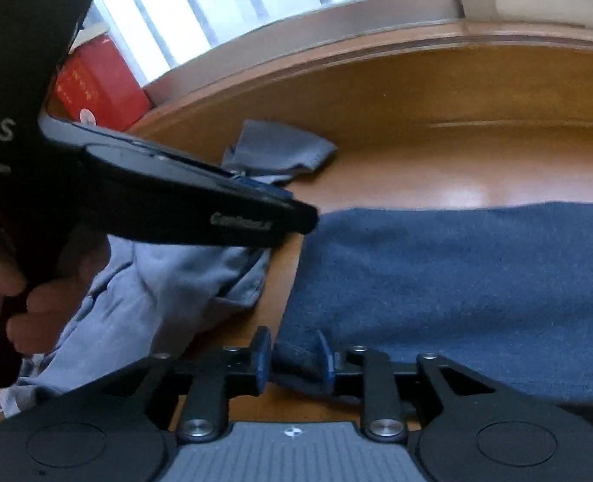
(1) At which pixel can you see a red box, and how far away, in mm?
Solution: (96, 86), 410 mm
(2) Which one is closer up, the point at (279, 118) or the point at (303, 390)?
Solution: point at (303, 390)
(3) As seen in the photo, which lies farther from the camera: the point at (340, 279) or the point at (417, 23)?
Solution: point at (417, 23)
